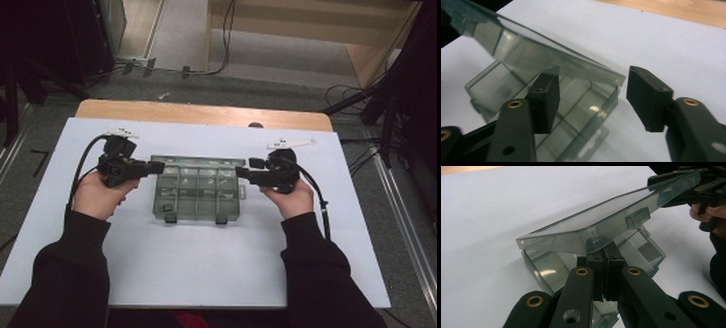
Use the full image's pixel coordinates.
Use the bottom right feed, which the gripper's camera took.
Q1. I'd like the distance from the camera to the spot at (571, 195).
A) 0.30 metres
B) 0.17 metres
C) 0.09 metres
A1. A

Q2. Camera-to-spot at (513, 190) range?
A) 0.37 metres
B) 0.26 metres
A2. B

Q3. Camera distance of the spot at (669, 211)?
A) 0.67 metres
B) 0.40 metres
A3. B

Q4. Distance of the spot at (515, 262) from the lens?
A) 0.20 metres
B) 0.42 metres
A4. A

Q5. What's farther from the viewpoint: the spot at (505, 177) or the spot at (714, 190)?
A) the spot at (714, 190)
B) the spot at (505, 177)
A5. B

Q6. Camera-to-spot at (449, 209) range?
A) 0.20 metres
B) 0.33 metres
A6. A

Q7. Let me check the distance from the spot at (449, 209) to the spot at (513, 190).
A) 0.05 metres
B) 0.10 metres
A7. B

